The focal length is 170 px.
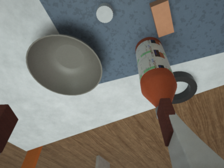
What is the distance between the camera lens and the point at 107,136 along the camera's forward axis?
2.483 metres

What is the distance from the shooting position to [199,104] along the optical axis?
1959 millimetres

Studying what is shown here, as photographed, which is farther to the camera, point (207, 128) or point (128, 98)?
point (207, 128)

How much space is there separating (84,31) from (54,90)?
18.0 centimetres

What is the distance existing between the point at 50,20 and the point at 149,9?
22.3cm

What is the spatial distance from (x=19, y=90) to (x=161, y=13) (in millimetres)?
475

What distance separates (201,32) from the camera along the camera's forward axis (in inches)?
15.57

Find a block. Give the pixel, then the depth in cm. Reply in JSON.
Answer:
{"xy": [162, 17], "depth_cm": 35.0}

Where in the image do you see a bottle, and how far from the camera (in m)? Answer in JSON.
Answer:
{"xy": [154, 71], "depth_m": 0.307}

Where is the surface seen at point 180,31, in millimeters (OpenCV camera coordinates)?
(163, -125, 395)

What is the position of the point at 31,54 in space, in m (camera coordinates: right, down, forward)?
(-0.188, -0.069, 0.397)

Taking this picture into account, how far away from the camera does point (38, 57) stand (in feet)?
1.387

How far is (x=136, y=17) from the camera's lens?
37.7cm

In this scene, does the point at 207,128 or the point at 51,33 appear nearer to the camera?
the point at 51,33

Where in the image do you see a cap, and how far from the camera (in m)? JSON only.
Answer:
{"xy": [104, 13], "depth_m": 0.354}

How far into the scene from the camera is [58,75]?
0.473 metres

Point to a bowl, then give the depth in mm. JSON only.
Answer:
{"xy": [64, 64], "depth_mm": 466}

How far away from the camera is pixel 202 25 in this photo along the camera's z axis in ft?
1.260

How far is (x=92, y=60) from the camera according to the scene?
439 millimetres

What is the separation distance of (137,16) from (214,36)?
7.75 inches
